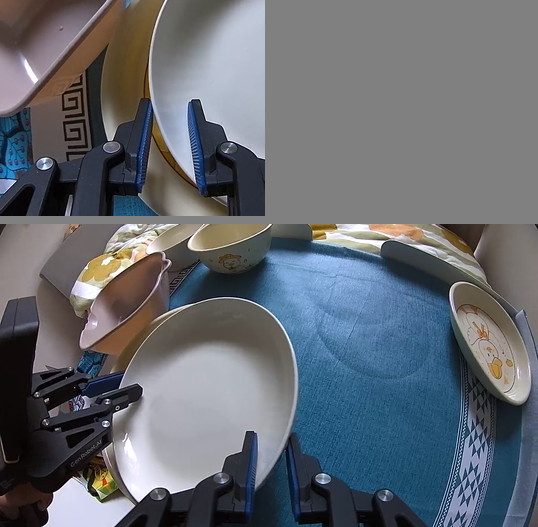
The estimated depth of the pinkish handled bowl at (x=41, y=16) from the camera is 197 mm.
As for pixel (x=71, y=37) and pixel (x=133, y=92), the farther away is pixel (x=71, y=37).
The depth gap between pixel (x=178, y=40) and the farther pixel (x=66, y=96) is 57 mm.
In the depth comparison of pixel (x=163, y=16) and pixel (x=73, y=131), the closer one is pixel (x=163, y=16).
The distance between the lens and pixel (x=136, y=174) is 78 mm.
